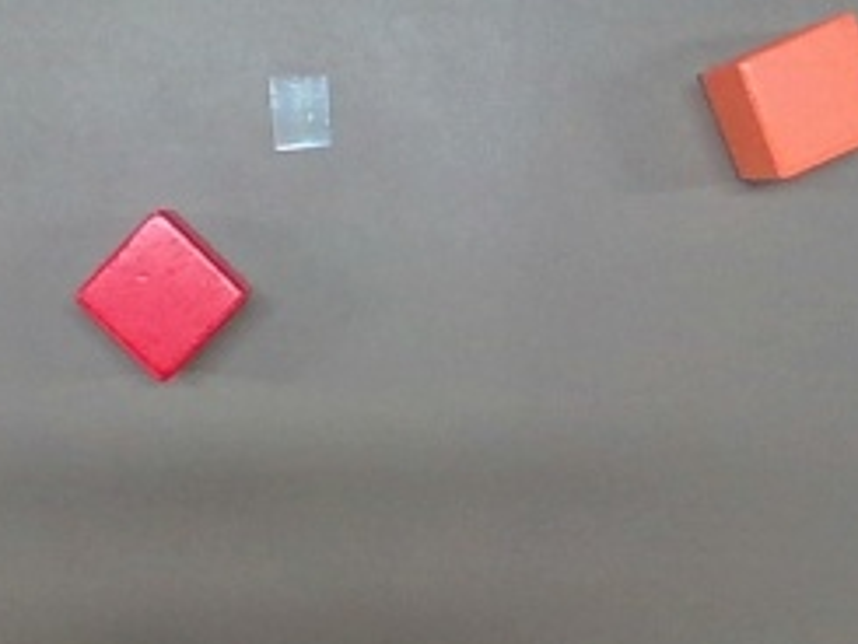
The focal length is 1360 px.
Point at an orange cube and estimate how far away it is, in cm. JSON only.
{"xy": [803, 99], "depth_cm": 52.1}
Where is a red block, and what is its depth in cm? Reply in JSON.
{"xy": [166, 292], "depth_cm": 52.8}
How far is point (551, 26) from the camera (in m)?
0.565
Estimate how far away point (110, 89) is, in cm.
56.6
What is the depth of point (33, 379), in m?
0.579
